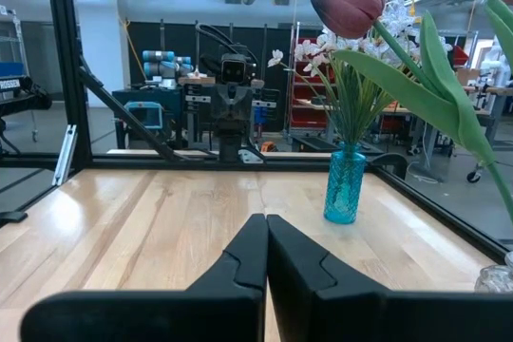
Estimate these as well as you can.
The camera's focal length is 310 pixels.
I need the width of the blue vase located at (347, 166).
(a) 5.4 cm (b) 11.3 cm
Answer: (a) 5.4 cm
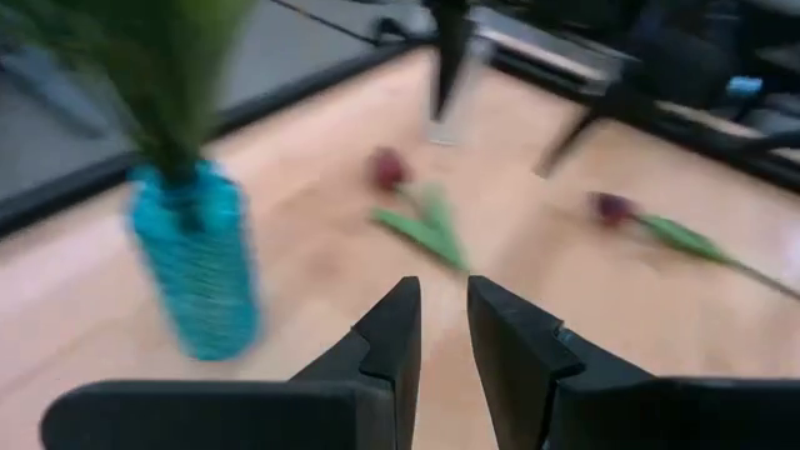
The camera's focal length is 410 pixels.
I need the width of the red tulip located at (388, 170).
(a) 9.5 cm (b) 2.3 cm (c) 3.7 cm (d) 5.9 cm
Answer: (c) 3.7 cm
